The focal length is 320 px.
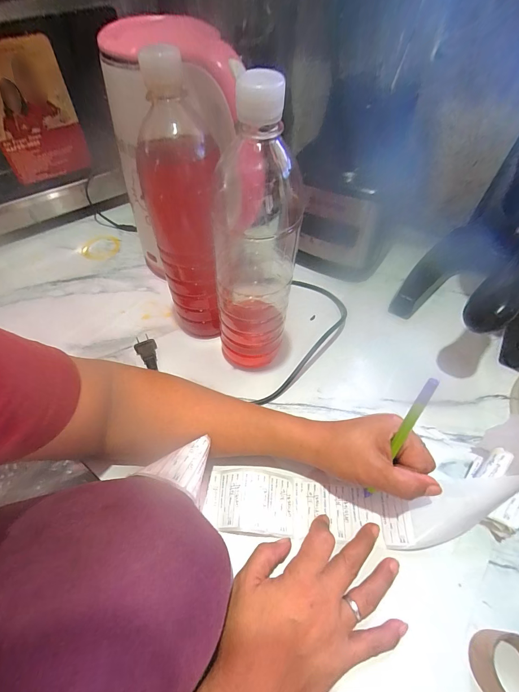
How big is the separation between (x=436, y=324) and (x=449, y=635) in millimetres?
340

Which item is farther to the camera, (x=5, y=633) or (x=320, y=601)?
(x=320, y=601)

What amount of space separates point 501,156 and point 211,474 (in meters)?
0.591

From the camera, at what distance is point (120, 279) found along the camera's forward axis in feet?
1.657

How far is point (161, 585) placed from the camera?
0.174 metres

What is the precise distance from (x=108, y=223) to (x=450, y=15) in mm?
534

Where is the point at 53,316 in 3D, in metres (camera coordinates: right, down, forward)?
(-0.299, -0.039, 0.451)

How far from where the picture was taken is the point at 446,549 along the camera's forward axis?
0.278 metres

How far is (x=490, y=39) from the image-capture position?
425 mm

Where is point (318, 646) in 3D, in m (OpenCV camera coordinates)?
(0.041, 0.213, 0.211)

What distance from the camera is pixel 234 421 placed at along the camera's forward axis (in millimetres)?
294

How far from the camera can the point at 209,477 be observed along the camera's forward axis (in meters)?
0.314

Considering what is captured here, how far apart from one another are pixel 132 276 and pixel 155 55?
0.311 metres

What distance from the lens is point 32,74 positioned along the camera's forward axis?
44.0 cm

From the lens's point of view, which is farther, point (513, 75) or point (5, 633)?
point (513, 75)

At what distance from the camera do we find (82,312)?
1.499 feet

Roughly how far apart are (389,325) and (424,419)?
0.452ft

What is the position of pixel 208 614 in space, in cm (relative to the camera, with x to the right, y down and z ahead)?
(-3.2, 17.1, 18.7)

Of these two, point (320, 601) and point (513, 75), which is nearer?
point (320, 601)

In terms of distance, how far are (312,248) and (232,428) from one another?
1.034 feet

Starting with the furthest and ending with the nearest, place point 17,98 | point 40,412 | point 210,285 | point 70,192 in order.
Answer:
point 70,192
point 17,98
point 210,285
point 40,412

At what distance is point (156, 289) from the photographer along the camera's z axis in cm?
48.9

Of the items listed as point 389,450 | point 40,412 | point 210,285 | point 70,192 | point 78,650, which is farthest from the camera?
point 70,192
